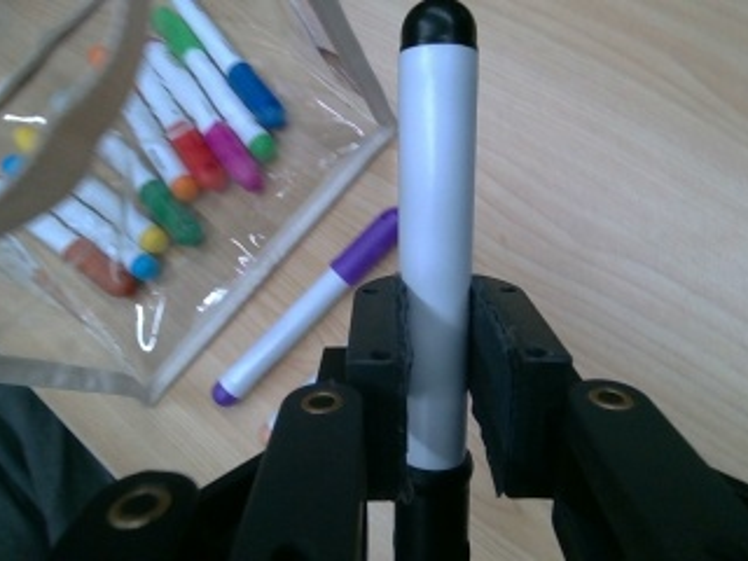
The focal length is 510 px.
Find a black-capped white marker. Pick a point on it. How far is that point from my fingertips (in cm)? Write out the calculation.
Where the fingertips would meet: pixel (432, 310), depth ~ 11.2 cm
Black-capped white marker: pixel (435, 211), depth ~ 9.8 cm
Forward = object depth - fingertip depth = 9.8 - 11.2 = -1.4 cm
Right of the fingertips ~ 0.0 cm
Down from the fingertips ~ -2.0 cm
Straight-line distance = sqrt(forward**2 + right**2 + down**2) = sqrt((-1.4)**2 + 0.0**2 + (-2.0)**2) = 2.4 cm
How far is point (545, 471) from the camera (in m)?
0.077
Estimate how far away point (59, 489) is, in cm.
29.0
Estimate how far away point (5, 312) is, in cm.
30.2
